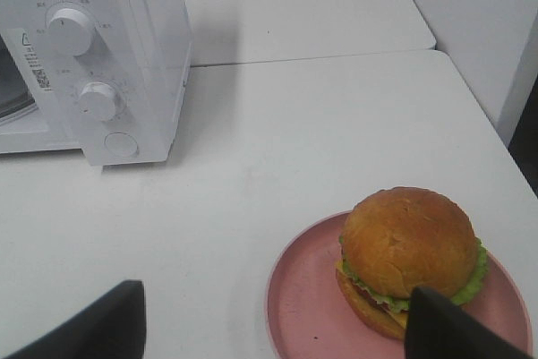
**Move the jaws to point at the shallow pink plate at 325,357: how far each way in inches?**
right: 2 and down: 7

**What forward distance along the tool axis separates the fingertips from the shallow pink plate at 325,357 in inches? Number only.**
8

